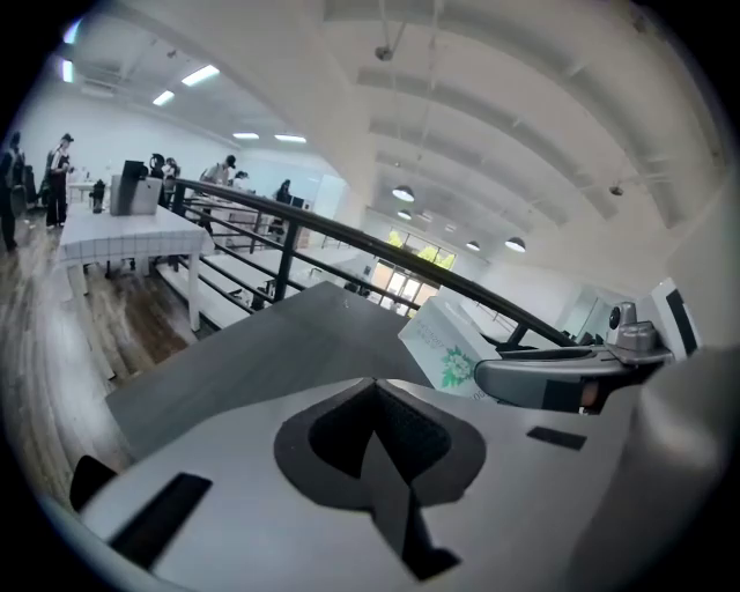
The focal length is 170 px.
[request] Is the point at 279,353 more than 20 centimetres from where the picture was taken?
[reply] yes
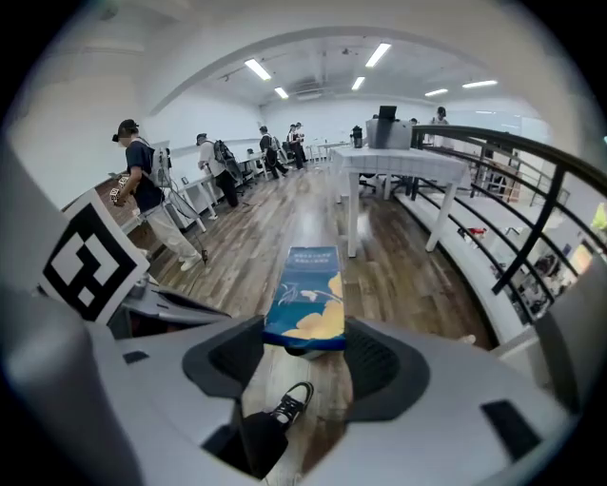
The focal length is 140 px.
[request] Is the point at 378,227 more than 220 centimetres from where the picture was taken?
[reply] no
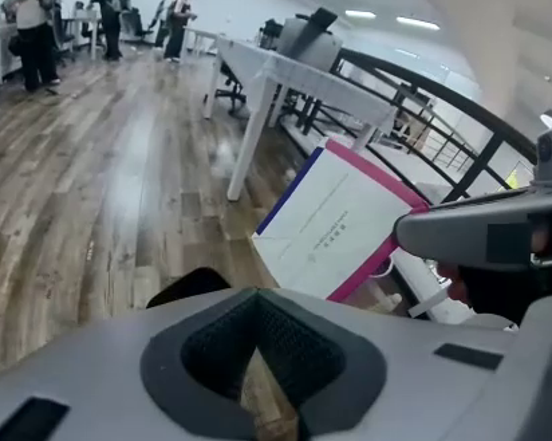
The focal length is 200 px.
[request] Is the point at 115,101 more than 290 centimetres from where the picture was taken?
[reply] no
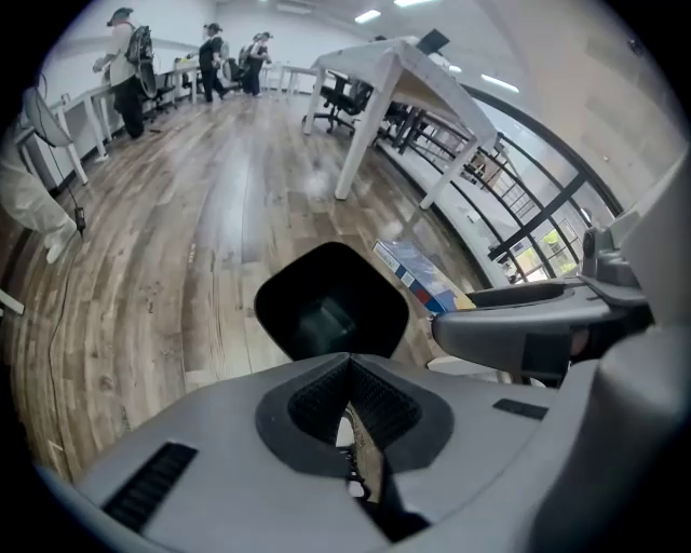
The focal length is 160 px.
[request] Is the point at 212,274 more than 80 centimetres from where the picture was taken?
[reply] no
